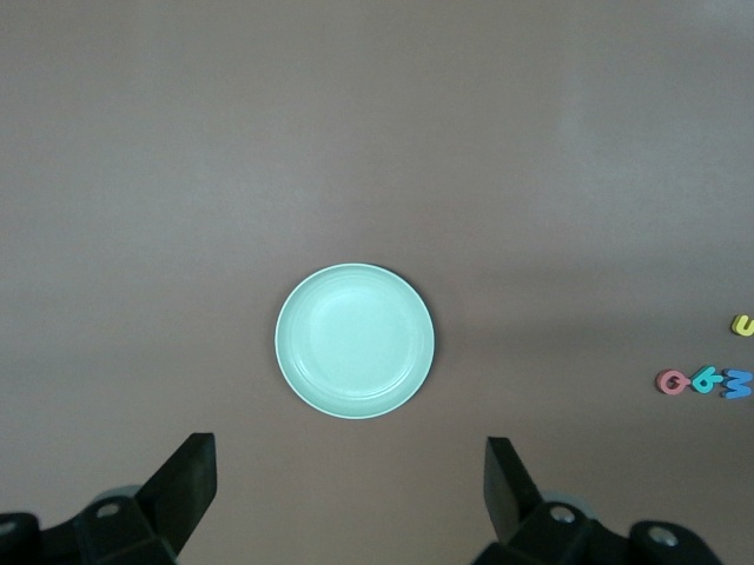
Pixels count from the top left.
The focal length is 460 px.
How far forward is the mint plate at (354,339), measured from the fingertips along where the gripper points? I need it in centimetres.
42.5 cm.
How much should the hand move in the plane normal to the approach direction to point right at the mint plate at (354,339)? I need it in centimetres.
2.5 cm left, 4.2 cm down.
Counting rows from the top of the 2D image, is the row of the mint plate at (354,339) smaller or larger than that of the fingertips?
Smaller.
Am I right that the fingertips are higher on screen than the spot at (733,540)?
Yes.
